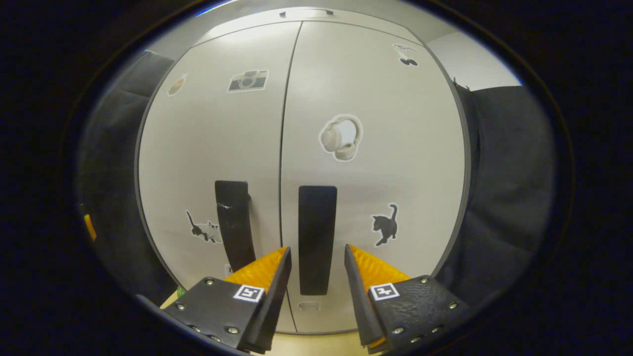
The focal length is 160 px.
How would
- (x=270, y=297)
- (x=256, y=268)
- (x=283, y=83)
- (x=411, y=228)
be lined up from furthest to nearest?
(x=411, y=228), (x=283, y=83), (x=256, y=268), (x=270, y=297)

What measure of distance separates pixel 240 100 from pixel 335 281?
0.252 metres

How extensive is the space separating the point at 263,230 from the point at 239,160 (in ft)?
0.260

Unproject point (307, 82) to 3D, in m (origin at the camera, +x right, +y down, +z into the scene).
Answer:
(-0.010, -0.113, 0.129)

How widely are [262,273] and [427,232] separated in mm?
188

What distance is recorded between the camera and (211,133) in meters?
0.129

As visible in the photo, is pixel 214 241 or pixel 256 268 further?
pixel 214 241

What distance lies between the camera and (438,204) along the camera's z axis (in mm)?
152

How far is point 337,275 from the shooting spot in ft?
0.509

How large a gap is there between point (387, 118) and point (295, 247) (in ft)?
0.574

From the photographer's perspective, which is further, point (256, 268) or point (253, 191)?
point (253, 191)

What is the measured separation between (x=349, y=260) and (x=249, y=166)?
0.126 metres

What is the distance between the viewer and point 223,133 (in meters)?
0.130

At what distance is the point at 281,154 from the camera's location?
0.137 m

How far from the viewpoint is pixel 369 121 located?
0.136 meters

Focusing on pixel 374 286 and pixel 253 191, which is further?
pixel 253 191

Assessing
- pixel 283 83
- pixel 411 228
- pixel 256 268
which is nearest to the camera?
pixel 256 268

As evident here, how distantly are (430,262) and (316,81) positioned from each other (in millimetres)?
308

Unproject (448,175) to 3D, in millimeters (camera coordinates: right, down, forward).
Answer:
(166, -9, 149)

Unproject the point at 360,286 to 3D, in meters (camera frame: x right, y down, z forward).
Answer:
(0.026, 0.071, 0.073)

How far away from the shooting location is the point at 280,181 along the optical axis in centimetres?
13.9

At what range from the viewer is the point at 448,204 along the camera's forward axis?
0.153m

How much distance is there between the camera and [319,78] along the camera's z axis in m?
0.129
